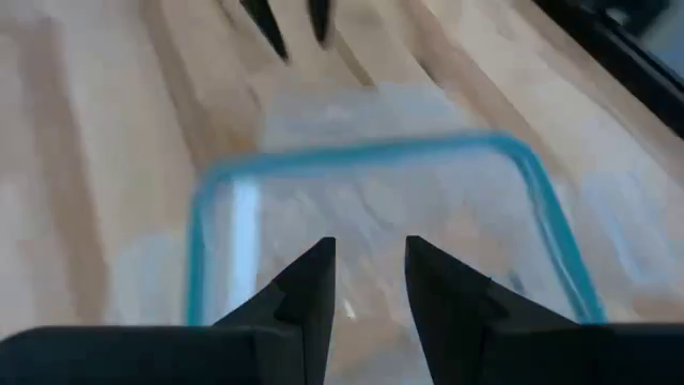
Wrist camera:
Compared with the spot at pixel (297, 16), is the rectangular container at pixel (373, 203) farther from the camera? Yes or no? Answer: No.
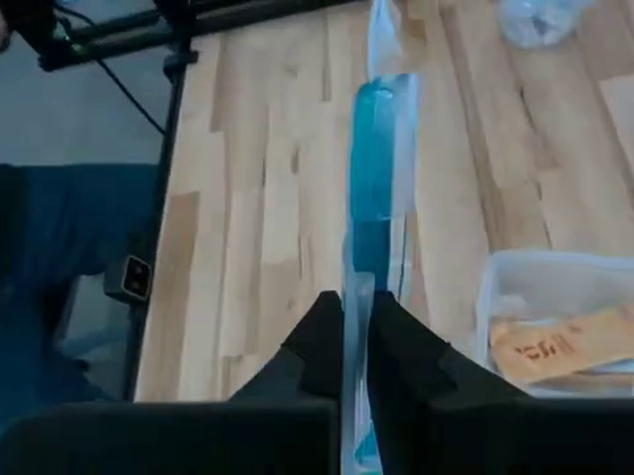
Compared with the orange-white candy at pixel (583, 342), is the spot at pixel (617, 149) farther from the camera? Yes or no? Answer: Yes.
